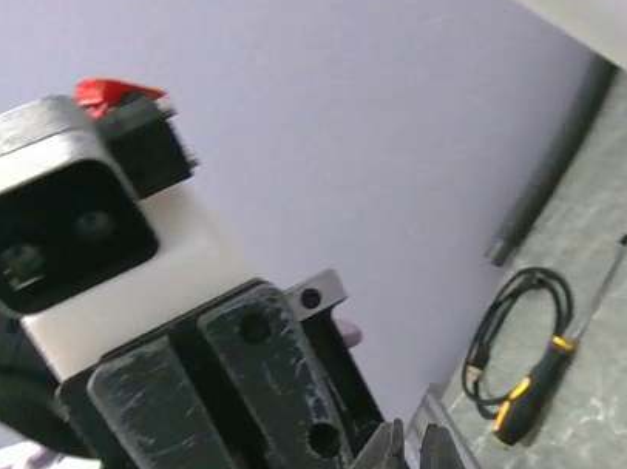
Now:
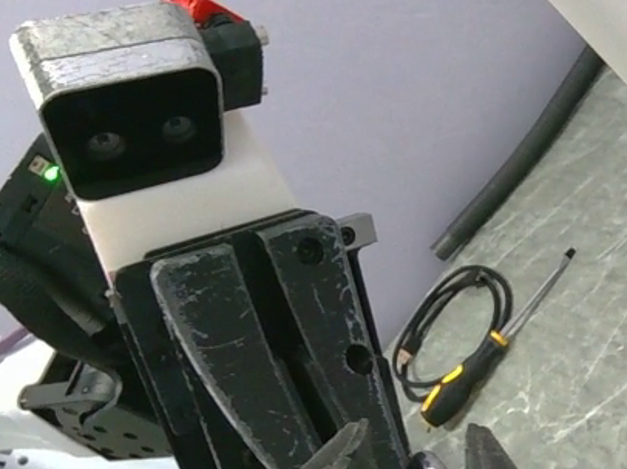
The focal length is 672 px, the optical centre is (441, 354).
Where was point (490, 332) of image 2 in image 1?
[552, 337]
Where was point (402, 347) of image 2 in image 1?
[470, 364]
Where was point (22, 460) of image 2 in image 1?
out of view
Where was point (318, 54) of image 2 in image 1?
[336, 84]
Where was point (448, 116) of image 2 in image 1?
[479, 118]
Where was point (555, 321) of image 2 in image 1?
[619, 316]
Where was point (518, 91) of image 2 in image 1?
[548, 76]
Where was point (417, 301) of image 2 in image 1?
[481, 313]
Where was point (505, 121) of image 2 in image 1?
[540, 110]
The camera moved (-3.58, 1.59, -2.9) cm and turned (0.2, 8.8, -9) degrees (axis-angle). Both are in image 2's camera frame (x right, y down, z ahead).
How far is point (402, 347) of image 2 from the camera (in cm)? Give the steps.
Match in image 1: (470, 364)
Lens distortion: small
Corrected for the turn = (470, 364) rotated by (-0.2, -8.8, 9) degrees = (365, 363)
Parallax in x = 365 - 402 = -37 px
Pixels from centre = 365 - 441 = -76 px
Depth = (focal length × move right - pixels from centre × move ahead) / parallax = (672 × (-3.58) - (-76) × (-2.9)) / (-37) = (-2405.76 - 220.4) / (-37) = -2626.16 / (-37) = 71.0 cm
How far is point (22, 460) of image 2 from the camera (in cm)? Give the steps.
Match in image 1: out of view, so can't triangulate
Depth ≈ 44.6 cm
